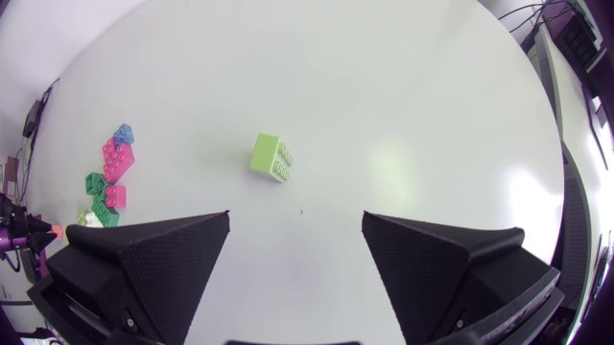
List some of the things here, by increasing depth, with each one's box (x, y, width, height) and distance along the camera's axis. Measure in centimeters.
1. light green toy brick: [249, 133, 44, 49], 17.3 cm
2. pink toy brick: [103, 138, 31, 46], 24.2 cm
3. blue toy brick: [113, 124, 21, 25], 25.3 cm

